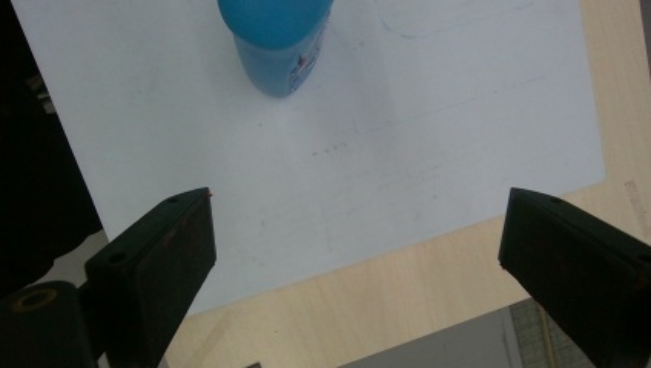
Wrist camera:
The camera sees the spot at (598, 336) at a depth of 6.7 cm.
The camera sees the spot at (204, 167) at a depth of 31.0 cm.
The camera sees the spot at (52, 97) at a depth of 28.8 cm.
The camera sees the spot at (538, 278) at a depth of 8.3 cm.
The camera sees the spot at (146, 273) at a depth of 6.3 cm.
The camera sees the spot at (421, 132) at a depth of 32.9 cm.
